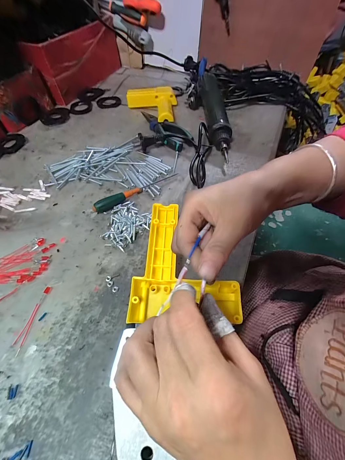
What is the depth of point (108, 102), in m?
0.54
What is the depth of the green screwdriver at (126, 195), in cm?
34.2
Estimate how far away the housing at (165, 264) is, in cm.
25.0
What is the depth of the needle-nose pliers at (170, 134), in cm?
44.4
